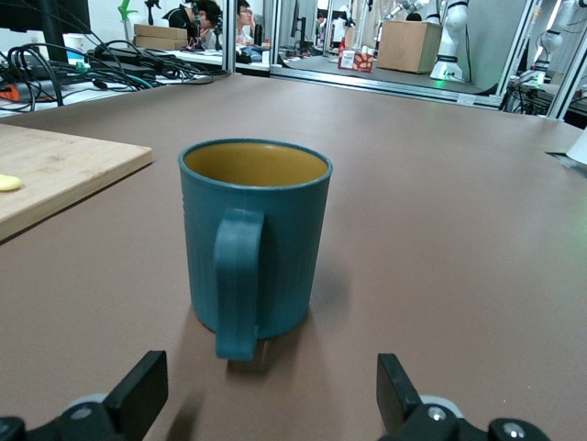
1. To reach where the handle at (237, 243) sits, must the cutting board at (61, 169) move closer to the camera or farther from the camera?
closer
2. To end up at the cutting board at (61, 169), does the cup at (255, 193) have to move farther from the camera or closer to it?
farther
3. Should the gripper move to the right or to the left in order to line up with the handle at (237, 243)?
left
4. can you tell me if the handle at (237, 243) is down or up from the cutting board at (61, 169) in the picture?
down
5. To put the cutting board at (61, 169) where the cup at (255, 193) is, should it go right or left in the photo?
right
